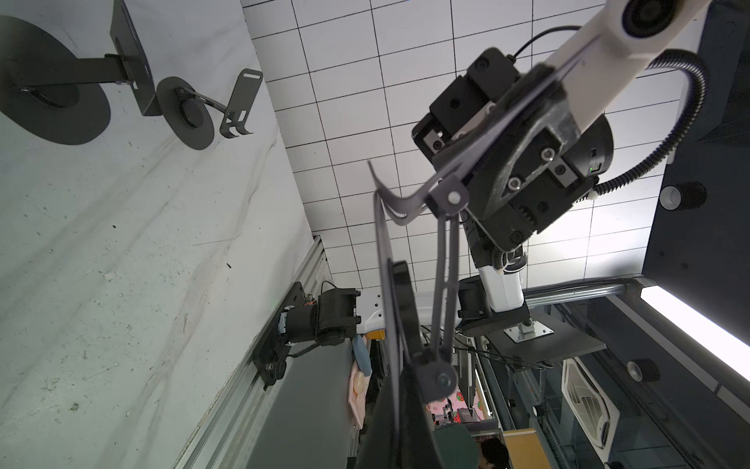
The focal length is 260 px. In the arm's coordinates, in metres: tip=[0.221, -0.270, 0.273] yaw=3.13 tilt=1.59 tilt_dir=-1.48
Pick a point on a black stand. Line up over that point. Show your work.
Black stand: pixel (183, 103)
Spot straight below the gripper: (388, 384)
Gap right in the picture: about -0.165 m
Gap up in the picture: about 0.307 m
Picture right, in the arm's axes = (cos(yaw), sin(yaw)) = (cos(3.13), sin(3.13)) = (-1.000, 0.012)
Picture up, in the arm's axes = (-sin(yaw), cos(yaw)) = (-0.012, -1.000)
Move = gap right * picture right + gap up * picture up = -0.165 * (-1.000, 0.012) + 0.307 * (-0.012, -1.000) = (0.161, -0.309) m
Goal = tip + move = (0.221, -0.270) + (0.161, -0.309) = (0.382, -0.579) m
Length of the move = sqrt(0.161^2 + (-0.309)^2) = 0.348 m
Already lined up (within 0.02 m)? 0.348 >= 0.02, so no
